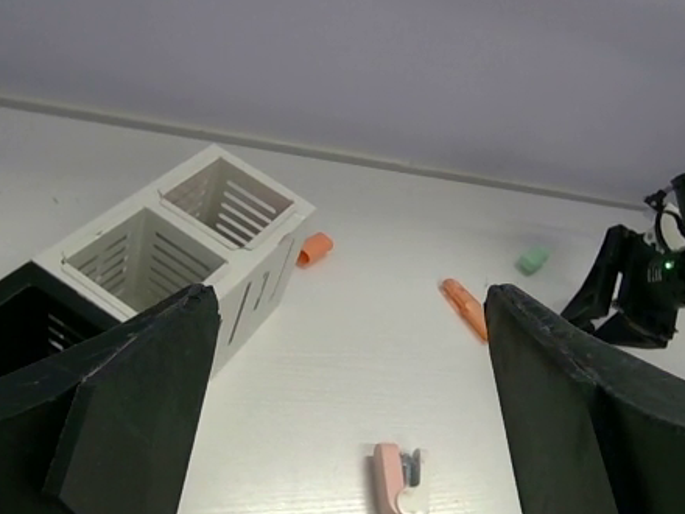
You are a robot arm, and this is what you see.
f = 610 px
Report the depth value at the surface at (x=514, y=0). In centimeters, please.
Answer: 69.5
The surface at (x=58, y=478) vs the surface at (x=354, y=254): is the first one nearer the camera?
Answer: Yes
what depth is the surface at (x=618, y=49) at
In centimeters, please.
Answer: 76.2
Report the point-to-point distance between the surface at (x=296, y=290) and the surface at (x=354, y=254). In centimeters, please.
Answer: 9.1
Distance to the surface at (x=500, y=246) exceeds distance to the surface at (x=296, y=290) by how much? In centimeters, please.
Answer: 14.9
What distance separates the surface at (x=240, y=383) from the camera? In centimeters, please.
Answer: 51.8
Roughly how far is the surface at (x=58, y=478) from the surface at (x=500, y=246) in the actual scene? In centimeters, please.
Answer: 71.9
